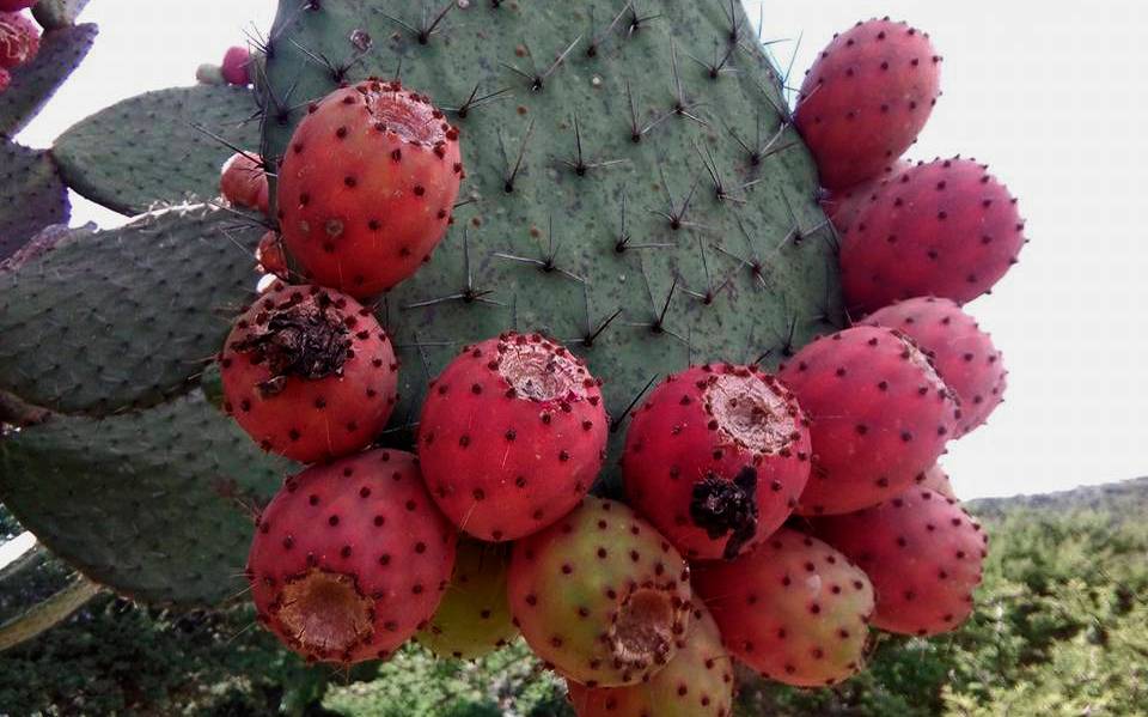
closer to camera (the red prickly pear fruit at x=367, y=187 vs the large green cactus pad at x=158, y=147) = the red prickly pear fruit
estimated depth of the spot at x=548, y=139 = 523 mm
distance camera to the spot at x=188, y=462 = 796 mm
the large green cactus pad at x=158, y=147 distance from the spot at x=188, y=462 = 334 mm
